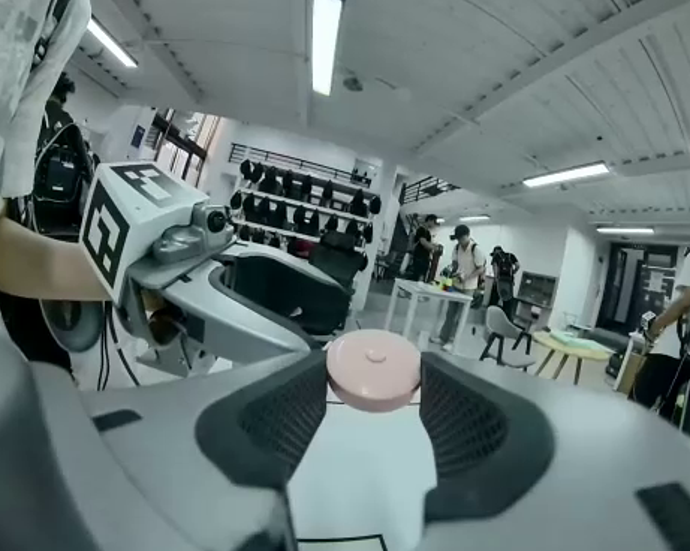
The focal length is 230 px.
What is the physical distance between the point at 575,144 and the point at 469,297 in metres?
2.432

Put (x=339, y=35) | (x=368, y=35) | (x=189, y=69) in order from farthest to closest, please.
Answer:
(x=189, y=69)
(x=368, y=35)
(x=339, y=35)

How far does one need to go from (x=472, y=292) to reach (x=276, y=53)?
3701mm

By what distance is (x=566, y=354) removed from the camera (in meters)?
1.098

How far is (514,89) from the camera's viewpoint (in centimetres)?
126.5

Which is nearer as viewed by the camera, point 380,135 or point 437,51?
point 437,51

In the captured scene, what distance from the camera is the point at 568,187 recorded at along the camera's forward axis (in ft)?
7.141

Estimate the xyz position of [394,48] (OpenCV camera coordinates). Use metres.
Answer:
(0.402, -2.075, 1.437)

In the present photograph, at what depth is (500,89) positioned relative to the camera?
143.0 centimetres

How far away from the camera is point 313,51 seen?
133.8 centimetres

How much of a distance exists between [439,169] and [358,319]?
10.003ft

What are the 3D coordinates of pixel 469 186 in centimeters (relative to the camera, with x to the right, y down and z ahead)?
(242.1, -170.7, 378.6)

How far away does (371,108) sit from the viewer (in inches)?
101.55

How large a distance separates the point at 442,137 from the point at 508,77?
1302 mm

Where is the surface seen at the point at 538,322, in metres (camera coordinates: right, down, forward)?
(3.797, 1.079, 3.610)

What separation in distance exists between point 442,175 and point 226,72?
3.935 metres

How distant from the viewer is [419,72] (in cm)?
166.0

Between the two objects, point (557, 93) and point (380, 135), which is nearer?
point (557, 93)

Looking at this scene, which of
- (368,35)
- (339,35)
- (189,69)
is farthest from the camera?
(189,69)

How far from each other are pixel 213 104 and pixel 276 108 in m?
1.191

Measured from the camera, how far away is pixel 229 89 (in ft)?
8.660

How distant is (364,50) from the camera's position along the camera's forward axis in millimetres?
1554
